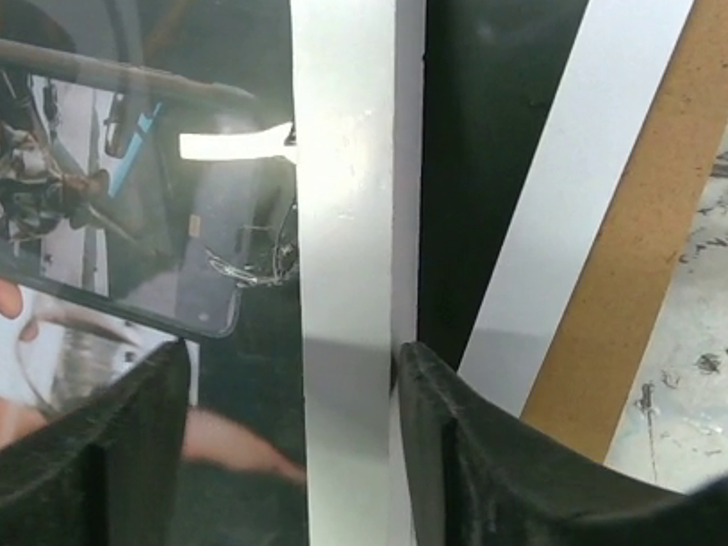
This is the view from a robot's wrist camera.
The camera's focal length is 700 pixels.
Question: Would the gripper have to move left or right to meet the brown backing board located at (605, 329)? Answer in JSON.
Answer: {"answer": "right"}

